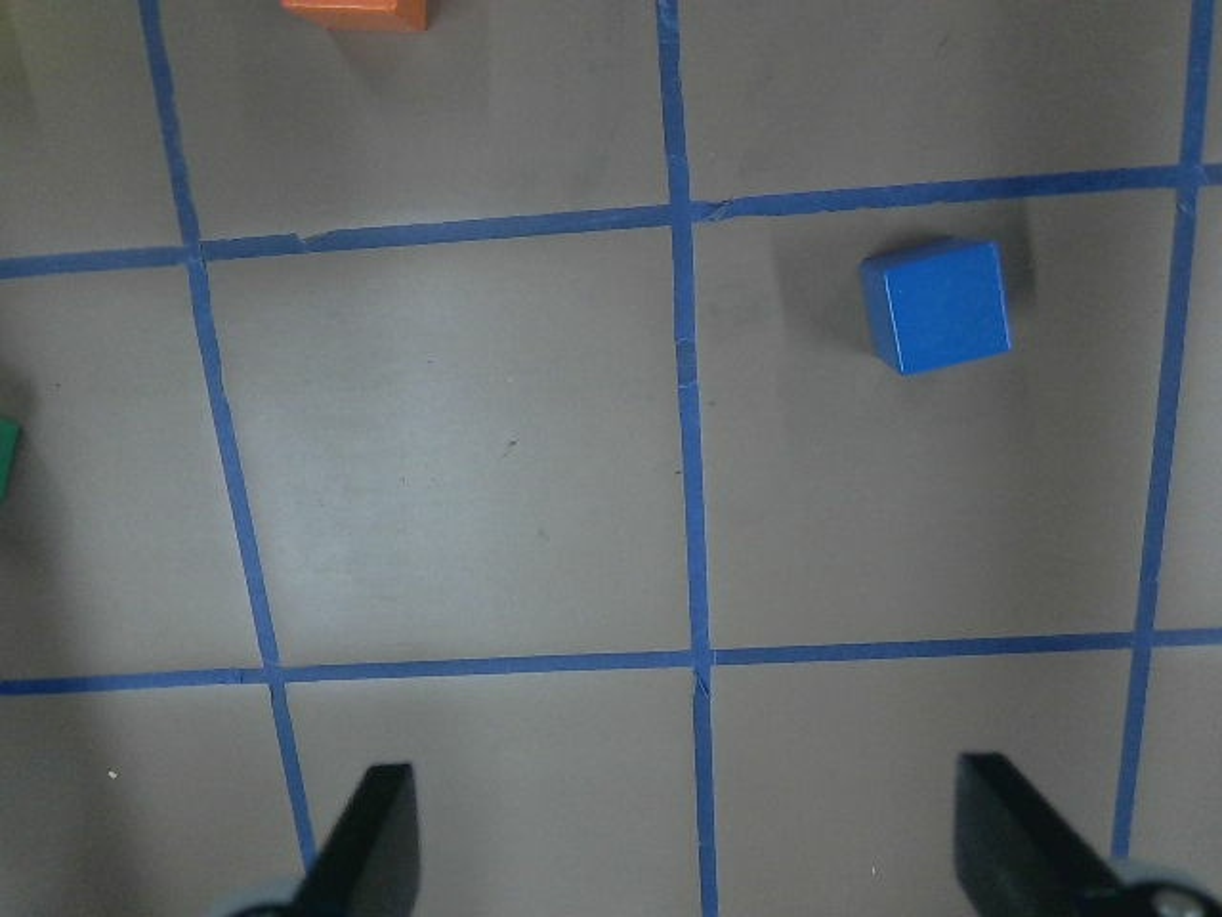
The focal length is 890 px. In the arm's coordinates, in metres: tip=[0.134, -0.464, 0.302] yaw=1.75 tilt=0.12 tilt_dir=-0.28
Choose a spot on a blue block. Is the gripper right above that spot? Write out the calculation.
Blue block: at (936, 297)
Where the gripper would land: (672, 447)
Error right in the picture ≈ 0.116 m
Error up in the picture ≈ 0.077 m
Picture right, in the arm's axes = (cos(yaw), sin(yaw)) = (cos(1.75), sin(1.75)) = (-0.178, 0.984)
Picture up, in the arm's axes = (-sin(yaw), cos(yaw)) = (-0.984, -0.178)
Move = error right * picture right + error up * picture up = 0.116 * (-0.178, 0.984) + 0.077 * (-0.984, -0.178) = (-0.096, 0.100) m
New position = tip + move = (0.134, -0.464) + (-0.096, 0.100) = (0.038, -0.364) m
Length of the move = sqrt((-0.096)^2 + 0.100^2) = 0.139 m
Lined up (within 0.02 m)? 0.139 >= 0.02, so no
